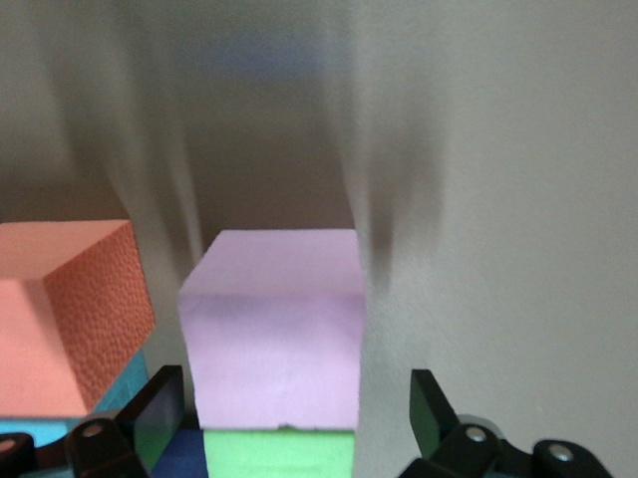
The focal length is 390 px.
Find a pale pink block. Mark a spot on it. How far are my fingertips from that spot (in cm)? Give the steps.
Where the fingertips would meet: at (297, 389), depth ~ 16.4 cm
Pale pink block: at (273, 329), depth ~ 12.5 cm
Forward = object depth - fingertip depth = 12.5 - 16.4 = -3.9 cm
Right of the fingertips ~ -0.5 cm
Down from the fingertips ~ -3.5 cm
Total distance = sqrt(forward**2 + right**2 + down**2) = sqrt((-3.9)**2 + (-0.5)**2 + (-3.5)**2) = 5.3 cm
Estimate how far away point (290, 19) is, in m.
0.146
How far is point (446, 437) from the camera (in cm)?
10.6
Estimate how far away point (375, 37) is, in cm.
14.7
